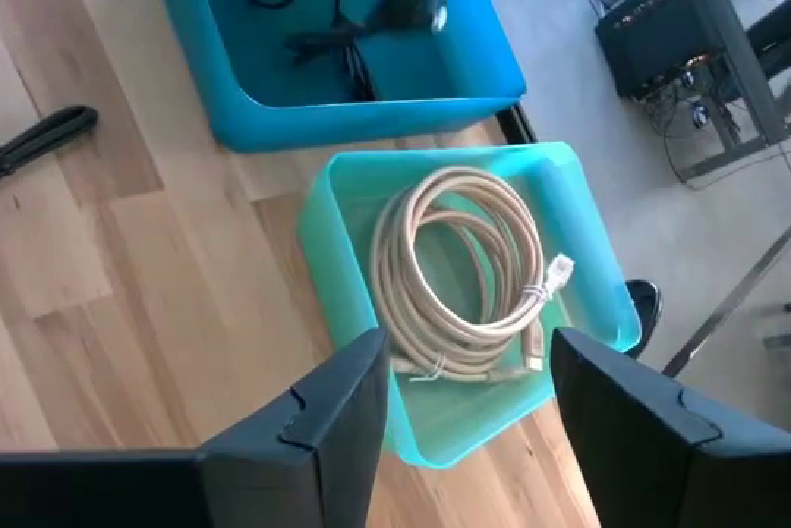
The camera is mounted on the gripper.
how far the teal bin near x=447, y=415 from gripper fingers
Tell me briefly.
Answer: The teal bin near x=447, y=415 lies roughly 10.0 inches from the fingertips.
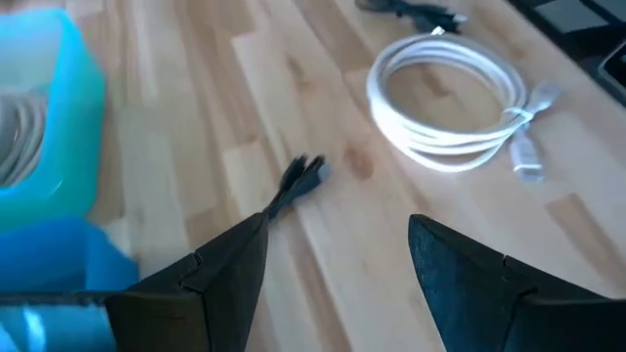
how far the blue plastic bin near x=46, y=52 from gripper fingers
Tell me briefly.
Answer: The blue plastic bin near x=46, y=52 lies roughly 14.7 inches from the fingertips.
